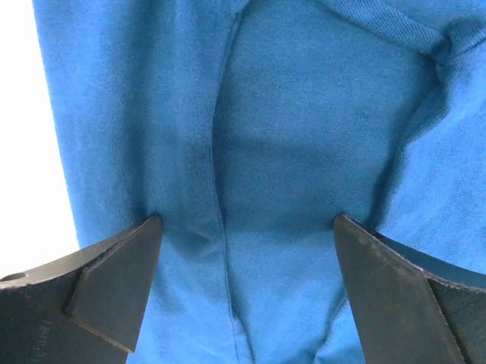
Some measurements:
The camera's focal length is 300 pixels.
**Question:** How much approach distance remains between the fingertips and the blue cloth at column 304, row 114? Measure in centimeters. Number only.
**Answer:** 1.7

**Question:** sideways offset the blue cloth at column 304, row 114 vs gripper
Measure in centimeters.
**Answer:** right by 2.3

